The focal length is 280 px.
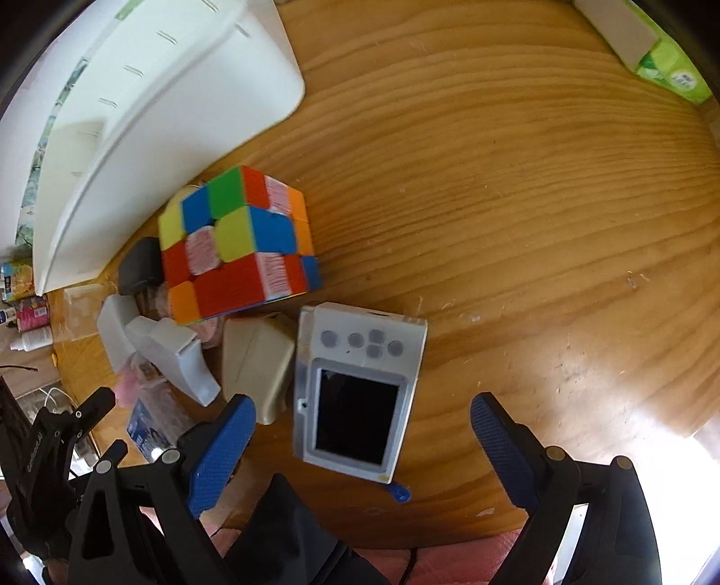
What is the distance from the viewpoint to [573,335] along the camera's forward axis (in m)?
0.119

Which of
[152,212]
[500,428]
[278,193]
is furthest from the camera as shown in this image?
[152,212]

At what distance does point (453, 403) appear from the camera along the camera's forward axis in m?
0.138

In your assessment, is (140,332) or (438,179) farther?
(140,332)

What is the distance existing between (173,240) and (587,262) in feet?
0.664

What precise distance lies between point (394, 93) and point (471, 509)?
0.860ft

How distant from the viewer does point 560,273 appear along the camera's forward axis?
0.381 feet

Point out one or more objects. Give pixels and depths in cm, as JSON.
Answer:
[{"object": "colour cube", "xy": [239, 243], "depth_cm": 8.9}, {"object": "beige block", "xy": [259, 365], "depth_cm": 13.1}, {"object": "wooden table", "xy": [495, 180], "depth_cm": 11.5}]

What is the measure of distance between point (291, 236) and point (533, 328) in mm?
125

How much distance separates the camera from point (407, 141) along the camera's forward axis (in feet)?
0.392

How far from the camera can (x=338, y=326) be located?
0.120 metres

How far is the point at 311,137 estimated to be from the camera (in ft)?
0.417

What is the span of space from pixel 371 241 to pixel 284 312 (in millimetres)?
59

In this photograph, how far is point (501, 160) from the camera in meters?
0.112

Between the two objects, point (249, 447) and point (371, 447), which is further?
point (249, 447)

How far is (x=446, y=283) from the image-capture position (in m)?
0.129

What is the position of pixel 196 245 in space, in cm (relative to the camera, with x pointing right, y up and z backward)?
(-6.6, 2.9, -9.3)

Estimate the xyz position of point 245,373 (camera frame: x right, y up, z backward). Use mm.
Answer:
(-61, -28, -132)
